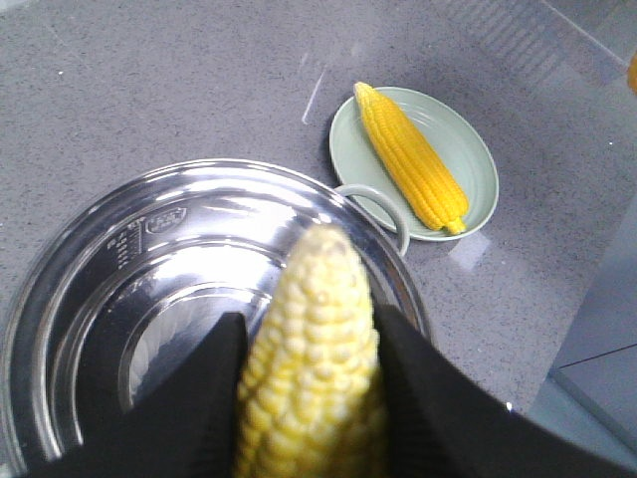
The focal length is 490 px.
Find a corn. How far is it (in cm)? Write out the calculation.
Location: (439, 201)
Edge pixels: (358, 81), (459, 232)
Size in pixels = sqrt((459 - 358)^2 + (232 - 81)^2) = 182 px
True size ≈ 19.2 cm
Distance = focal length * true size / size in pixels = 490 * 19.2 / 182 = 51.7 cm
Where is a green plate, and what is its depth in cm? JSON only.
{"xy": [461, 148], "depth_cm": 56.9}
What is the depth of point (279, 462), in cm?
7.5
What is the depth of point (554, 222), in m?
0.578
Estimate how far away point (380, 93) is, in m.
0.528
